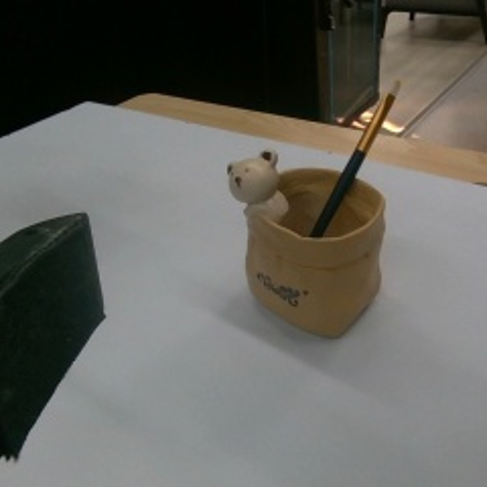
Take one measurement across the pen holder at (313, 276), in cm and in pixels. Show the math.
Real size ≈ 9.8 cm
Edge pixels: (308, 330), (320, 168)
Size in pixels = √((320 − 308)² + (330 − 168)²) = 162 px
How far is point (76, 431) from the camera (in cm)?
23.1
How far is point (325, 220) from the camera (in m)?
0.262
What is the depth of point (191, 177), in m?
0.435
